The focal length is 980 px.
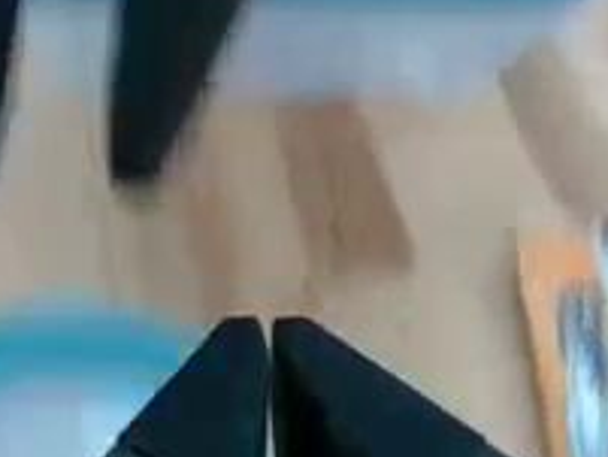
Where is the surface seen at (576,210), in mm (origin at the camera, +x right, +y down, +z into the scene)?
(74, -5, 282)

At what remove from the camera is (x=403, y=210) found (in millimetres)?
275

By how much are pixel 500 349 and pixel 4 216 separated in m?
0.132

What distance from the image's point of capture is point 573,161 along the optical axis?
11.58 inches

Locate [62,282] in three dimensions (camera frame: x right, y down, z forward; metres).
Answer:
(-0.062, 0.014, 0.245)

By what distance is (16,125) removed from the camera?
0.272 metres

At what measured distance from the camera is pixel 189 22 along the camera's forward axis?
0.435 ft

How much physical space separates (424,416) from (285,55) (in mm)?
220

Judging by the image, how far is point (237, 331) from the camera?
0.337 ft

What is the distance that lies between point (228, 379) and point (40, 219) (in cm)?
18.1

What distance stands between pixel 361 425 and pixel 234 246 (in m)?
0.182

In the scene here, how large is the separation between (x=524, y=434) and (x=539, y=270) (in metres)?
0.045

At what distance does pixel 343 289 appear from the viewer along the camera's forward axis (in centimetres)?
25.7

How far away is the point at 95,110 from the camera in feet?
0.917

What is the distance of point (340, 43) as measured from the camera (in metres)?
0.290

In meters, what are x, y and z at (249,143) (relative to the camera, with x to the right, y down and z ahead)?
(-0.016, -0.024, 0.281)

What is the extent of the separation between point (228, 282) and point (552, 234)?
88 mm

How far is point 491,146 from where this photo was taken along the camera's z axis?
0.293 meters
